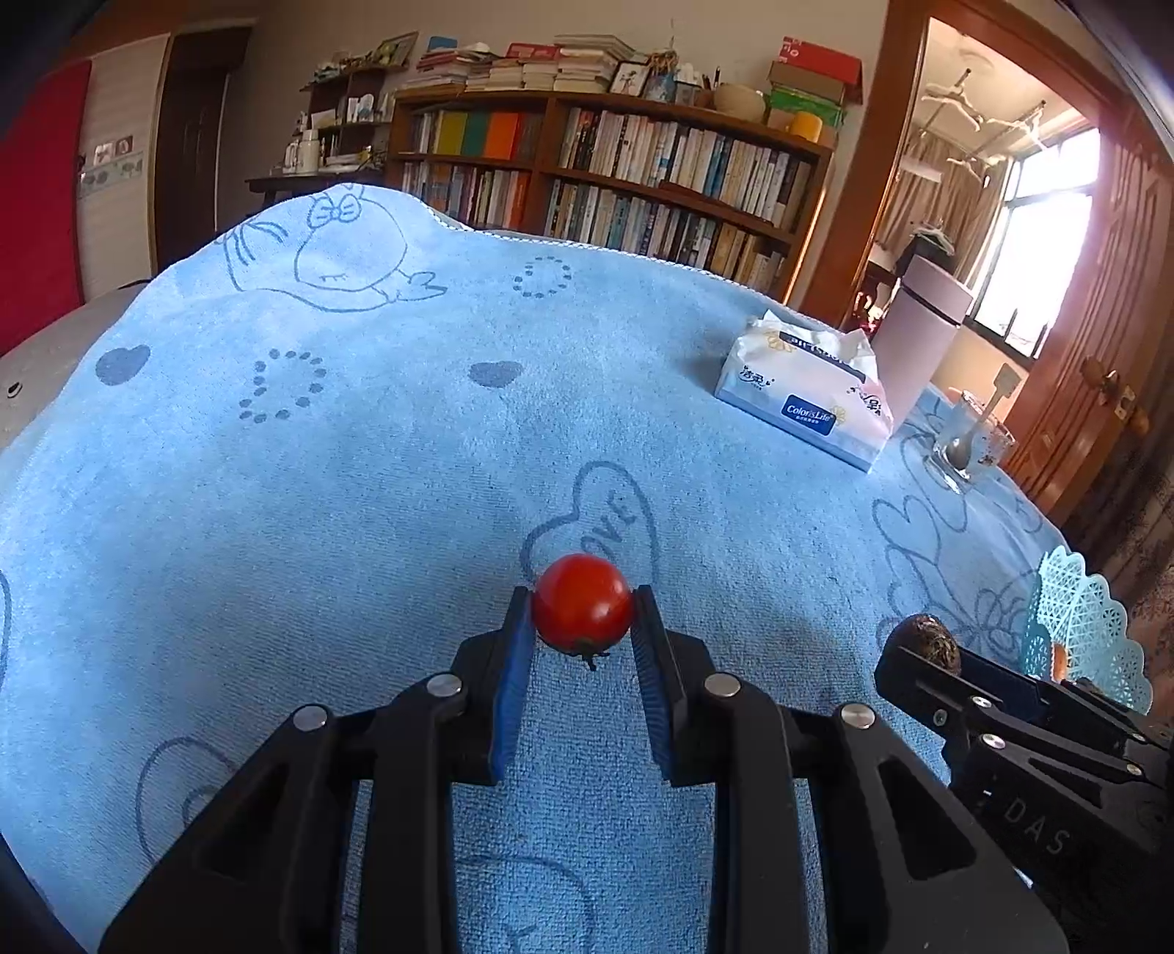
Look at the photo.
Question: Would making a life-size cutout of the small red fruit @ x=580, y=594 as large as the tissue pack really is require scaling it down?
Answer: No.

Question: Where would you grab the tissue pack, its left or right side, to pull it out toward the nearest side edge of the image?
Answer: Right.

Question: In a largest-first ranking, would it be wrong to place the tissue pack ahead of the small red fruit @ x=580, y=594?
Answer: No.

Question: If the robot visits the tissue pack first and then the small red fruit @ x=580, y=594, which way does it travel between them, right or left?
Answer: Left.

